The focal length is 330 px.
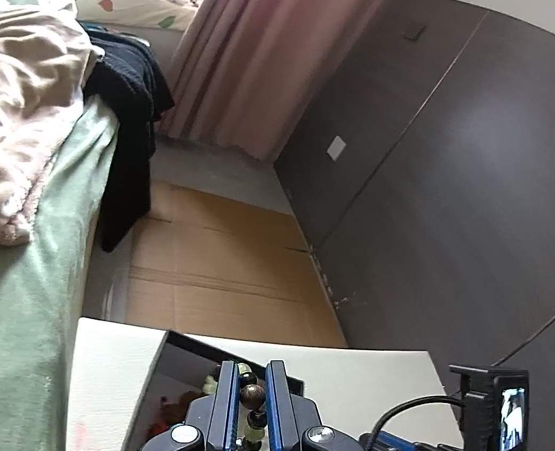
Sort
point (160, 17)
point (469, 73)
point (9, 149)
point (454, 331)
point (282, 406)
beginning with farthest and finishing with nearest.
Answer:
point (160, 17) → point (469, 73) → point (454, 331) → point (9, 149) → point (282, 406)

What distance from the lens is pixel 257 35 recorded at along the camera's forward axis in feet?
4.098

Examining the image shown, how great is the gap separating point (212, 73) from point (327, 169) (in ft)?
2.108

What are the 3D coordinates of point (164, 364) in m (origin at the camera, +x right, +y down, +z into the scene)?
(-0.078, 0.095, 0.203)

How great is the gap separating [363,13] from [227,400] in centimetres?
161.5

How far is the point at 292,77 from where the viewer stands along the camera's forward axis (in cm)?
139.5

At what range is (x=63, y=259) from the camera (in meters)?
0.262

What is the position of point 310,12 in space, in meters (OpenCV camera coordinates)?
(0.162, -0.945, 1.214)

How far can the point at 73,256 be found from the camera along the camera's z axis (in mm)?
282

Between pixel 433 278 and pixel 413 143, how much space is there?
0.437 meters

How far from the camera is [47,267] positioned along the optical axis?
0.790 ft

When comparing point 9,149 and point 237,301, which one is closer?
point 9,149

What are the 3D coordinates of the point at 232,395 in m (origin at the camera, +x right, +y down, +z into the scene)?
(-0.013, 0.051, 0.088)

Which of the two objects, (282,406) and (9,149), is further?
(9,149)

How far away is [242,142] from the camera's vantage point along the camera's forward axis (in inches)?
62.61

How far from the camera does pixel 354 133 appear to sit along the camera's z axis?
1.248 m

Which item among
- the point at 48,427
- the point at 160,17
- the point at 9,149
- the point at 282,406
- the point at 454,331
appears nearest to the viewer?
the point at 282,406

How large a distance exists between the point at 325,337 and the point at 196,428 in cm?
97.6

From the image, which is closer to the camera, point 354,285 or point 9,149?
point 9,149

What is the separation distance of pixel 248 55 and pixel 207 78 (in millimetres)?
206

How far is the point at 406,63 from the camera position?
1056 mm

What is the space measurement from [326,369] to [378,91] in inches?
45.34

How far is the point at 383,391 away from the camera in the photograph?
317 millimetres
